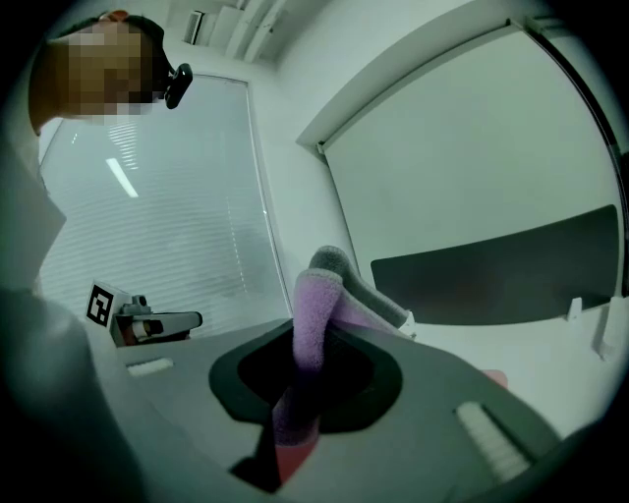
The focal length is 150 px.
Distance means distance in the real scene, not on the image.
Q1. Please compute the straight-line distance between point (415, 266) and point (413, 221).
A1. 281 mm

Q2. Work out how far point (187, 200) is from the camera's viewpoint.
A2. 464 mm

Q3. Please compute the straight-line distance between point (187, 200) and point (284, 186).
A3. 436 mm

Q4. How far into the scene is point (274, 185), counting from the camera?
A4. 671 mm

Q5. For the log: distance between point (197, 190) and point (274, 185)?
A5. 343 mm

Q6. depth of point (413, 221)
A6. 594 mm

